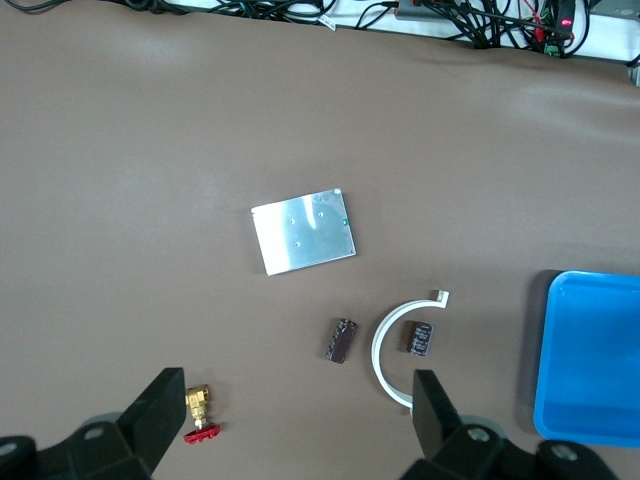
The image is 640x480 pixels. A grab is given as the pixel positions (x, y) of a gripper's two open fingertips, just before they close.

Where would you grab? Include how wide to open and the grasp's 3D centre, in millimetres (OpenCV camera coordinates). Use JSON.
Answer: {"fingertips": [[188, 410], [213, 413]], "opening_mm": 38, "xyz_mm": [-184, 253, 581]}

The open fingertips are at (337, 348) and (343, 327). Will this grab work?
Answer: No

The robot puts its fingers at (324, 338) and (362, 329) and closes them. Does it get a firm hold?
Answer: Yes

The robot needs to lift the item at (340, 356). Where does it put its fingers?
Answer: [[326, 332], [355, 344]]

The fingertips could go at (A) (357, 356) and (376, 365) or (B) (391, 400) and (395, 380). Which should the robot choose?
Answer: B

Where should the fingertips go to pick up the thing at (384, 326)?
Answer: [[369, 326], [389, 333]]

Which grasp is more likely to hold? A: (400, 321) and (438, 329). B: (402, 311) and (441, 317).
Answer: A

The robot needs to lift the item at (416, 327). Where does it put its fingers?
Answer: [[402, 333], [431, 339]]

